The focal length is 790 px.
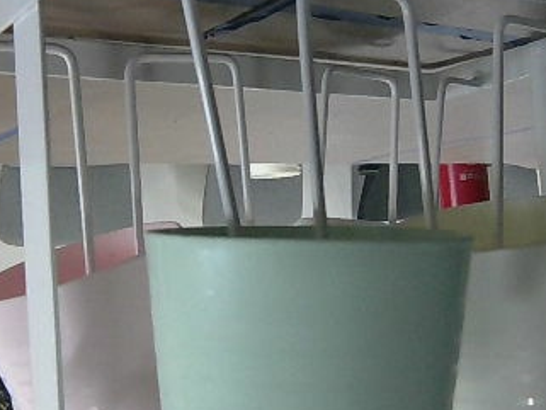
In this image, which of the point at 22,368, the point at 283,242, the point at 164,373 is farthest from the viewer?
the point at 22,368

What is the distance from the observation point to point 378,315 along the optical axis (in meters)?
0.152

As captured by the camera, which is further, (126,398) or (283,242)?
(126,398)

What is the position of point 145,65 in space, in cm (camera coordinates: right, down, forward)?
(-4.7, -5.2, 29.2)

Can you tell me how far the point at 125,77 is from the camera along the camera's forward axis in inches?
10.65

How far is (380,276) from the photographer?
15.1cm

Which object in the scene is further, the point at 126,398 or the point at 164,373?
the point at 126,398

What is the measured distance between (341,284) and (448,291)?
2.6 cm

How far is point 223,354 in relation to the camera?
0.507ft

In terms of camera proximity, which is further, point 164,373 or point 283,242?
point 164,373

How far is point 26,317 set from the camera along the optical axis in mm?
237

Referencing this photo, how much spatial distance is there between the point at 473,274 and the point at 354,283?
0.209ft

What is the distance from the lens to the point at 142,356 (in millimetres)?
251

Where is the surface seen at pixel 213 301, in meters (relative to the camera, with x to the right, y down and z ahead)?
(-0.012, 0.019, 0.154)

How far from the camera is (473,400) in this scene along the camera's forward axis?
0.695 feet

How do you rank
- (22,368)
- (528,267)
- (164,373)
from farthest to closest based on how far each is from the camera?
(22,368), (528,267), (164,373)

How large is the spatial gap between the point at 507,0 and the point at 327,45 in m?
0.075

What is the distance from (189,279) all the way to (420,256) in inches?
1.80

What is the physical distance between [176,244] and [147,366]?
10.3 centimetres

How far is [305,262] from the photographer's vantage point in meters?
0.149

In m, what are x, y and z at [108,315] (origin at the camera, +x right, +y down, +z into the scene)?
(-0.051, 0.034, 0.244)

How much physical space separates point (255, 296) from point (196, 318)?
0.015 meters

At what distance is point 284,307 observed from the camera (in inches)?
5.89
